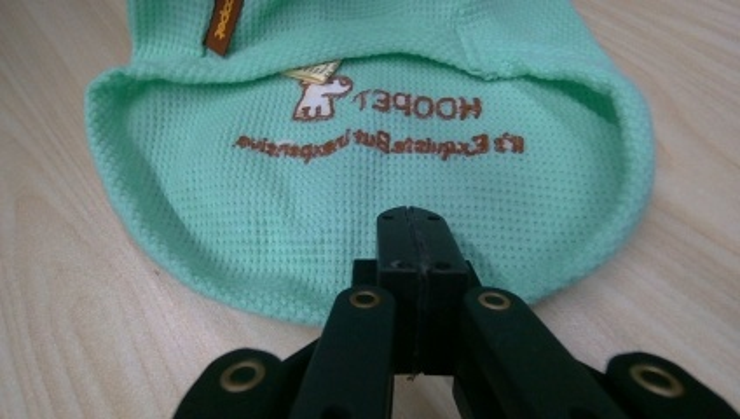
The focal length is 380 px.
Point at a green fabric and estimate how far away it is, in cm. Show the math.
Pixel: (253, 220)
Opposite edges: (96, 161), (651, 161)
Apparent span = 651 − 96 = 555 px
Real span ≈ 15.5 cm
Depth = focal length × real span ÷ apparent span = 380 × 15.5 ÷ 555 = 10.6 cm
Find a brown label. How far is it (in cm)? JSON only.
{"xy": [222, 21], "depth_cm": 13.6}
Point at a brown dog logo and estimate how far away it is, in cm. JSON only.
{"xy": [315, 109], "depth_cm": 12.1}
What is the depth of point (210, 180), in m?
0.108
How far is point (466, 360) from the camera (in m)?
0.069
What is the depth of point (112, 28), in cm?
17.0
